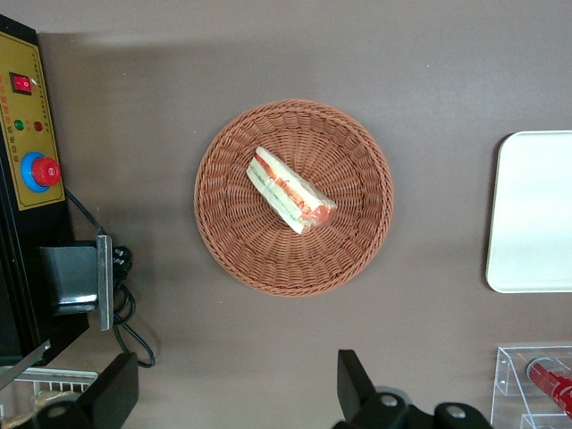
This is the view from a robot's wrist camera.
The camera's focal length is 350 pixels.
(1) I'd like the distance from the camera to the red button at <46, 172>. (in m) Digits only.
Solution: 0.501
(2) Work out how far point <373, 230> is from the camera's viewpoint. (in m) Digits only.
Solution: 0.529
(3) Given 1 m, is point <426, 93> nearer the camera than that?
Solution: yep
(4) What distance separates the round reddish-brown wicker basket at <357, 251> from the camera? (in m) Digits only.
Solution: 0.538
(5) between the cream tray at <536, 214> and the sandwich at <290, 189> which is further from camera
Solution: cream tray
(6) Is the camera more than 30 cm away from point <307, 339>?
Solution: yep
